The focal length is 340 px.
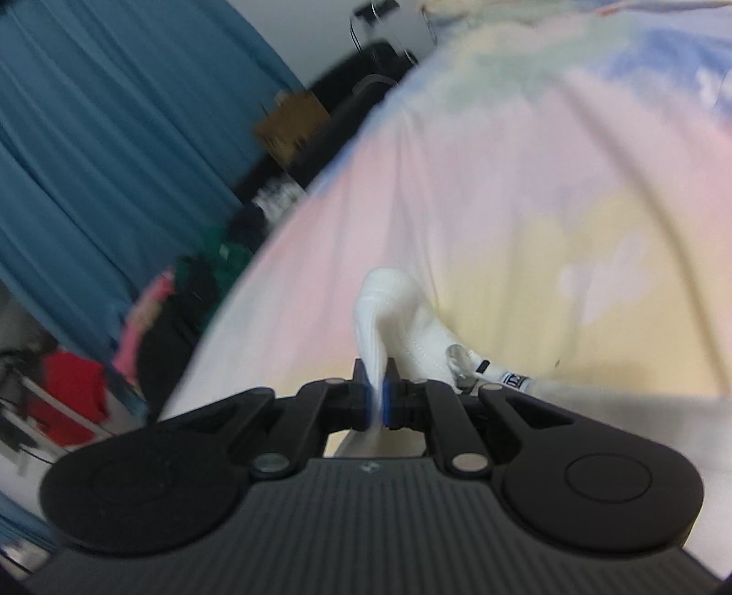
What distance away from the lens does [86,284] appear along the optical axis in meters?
1.06

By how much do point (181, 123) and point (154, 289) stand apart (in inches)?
30.68

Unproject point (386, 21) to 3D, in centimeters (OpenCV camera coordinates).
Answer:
(5.1, -108.6, 105.3)

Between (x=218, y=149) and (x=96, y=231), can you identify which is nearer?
(x=96, y=231)

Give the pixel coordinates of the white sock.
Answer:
(389, 316)

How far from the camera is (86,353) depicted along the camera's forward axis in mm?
1038

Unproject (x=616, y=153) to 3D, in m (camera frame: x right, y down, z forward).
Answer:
(0.175, -0.100, 0.185)

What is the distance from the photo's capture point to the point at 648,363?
118 millimetres

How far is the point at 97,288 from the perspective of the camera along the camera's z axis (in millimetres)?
1094

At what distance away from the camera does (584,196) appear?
0.19 metres

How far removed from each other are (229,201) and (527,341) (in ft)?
5.21

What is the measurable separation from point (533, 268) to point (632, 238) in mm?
66

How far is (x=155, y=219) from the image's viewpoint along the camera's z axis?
1.27m

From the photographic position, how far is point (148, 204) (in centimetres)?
124.1

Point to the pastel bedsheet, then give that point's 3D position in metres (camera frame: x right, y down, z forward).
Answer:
(572, 192), at (0.135, -0.068, 0.197)

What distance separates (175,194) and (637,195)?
1623 mm

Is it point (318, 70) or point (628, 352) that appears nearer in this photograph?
point (628, 352)

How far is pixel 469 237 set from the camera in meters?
0.24

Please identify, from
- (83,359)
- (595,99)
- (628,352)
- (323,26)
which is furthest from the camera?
(323,26)
